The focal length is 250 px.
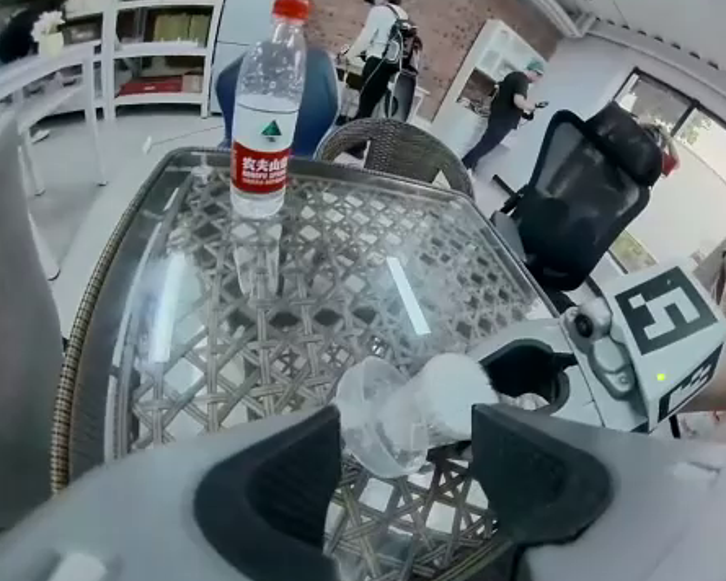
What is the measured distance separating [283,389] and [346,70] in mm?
2913

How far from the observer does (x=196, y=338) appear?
0.203 meters

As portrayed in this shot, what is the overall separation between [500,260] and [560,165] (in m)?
0.568

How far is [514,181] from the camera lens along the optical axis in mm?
3252

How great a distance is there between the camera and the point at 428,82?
265.8 centimetres

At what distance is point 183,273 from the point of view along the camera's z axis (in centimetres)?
23.5

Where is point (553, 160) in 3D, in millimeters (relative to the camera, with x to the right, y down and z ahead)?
(627, -450, 613)

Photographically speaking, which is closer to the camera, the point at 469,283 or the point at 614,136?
the point at 469,283

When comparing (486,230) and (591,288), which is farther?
(591,288)

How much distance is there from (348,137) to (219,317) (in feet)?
2.540

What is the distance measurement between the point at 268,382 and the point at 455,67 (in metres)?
4.064

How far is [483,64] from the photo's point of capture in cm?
226.5

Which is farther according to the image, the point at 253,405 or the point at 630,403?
the point at 253,405

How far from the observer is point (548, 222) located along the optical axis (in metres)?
0.713

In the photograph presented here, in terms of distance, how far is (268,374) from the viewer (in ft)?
0.668

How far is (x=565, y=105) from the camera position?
2244mm

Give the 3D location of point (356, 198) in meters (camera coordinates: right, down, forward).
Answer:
(-0.014, -0.157, 0.407)
